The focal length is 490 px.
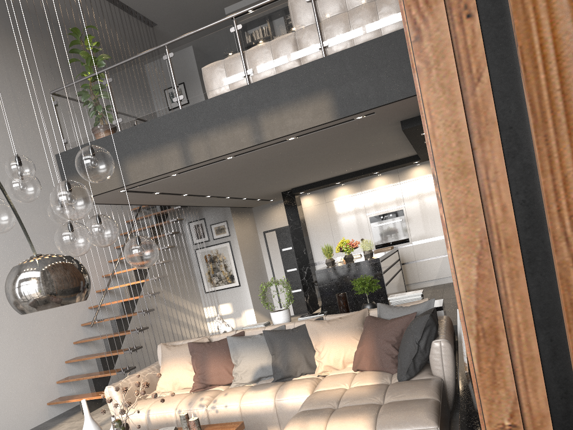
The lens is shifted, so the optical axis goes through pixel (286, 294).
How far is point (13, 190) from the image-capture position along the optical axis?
328cm

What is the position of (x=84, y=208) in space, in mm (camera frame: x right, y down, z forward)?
(-1185, -508, 2869)

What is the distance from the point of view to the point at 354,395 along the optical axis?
11.5 ft

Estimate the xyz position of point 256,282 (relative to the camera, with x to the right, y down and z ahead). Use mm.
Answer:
(-664, -273, 10867)

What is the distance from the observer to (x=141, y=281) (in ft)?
24.6

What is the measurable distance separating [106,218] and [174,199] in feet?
13.6

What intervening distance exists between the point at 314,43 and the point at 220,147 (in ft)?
4.55

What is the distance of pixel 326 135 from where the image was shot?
5.39 metres

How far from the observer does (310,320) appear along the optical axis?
4578 millimetres

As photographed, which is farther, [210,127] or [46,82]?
[46,82]

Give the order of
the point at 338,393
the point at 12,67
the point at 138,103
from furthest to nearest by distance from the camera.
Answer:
the point at 12,67, the point at 138,103, the point at 338,393

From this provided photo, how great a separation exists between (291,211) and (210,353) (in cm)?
542

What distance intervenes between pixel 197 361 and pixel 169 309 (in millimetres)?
5050

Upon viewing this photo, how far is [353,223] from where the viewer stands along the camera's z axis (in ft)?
31.6

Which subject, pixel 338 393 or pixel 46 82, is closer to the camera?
pixel 338 393

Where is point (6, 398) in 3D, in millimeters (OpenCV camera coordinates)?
(-3456, 1287, 6056)

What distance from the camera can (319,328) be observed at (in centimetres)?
444

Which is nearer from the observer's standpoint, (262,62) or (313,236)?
(262,62)

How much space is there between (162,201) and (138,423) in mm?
3977

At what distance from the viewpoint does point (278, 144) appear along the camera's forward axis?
5298 mm

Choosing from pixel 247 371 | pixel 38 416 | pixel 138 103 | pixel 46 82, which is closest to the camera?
pixel 247 371

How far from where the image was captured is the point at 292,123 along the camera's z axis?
4926 mm

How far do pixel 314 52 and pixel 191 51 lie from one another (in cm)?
138
